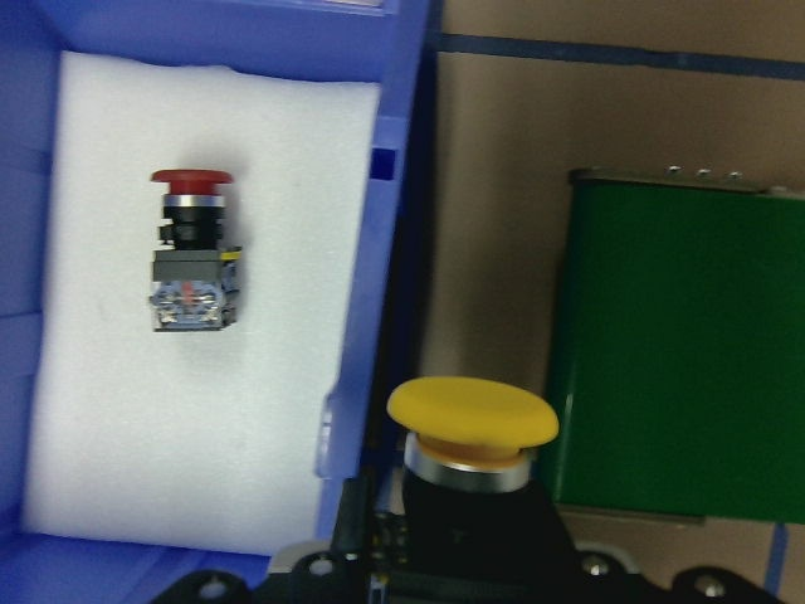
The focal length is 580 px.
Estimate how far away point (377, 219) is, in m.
0.20
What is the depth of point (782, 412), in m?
0.27
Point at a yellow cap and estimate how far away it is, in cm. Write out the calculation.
Location: (476, 418)
Opposite edges: (388, 410), (557, 426)
Size in pixels = √((557 − 388)² + (426 − 410)²) = 170 px
Real size ≈ 4.3 cm
Depth = focal length × real size / size in pixels = 580 × 4.3 / 170 = 14.7 cm
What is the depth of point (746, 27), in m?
0.33
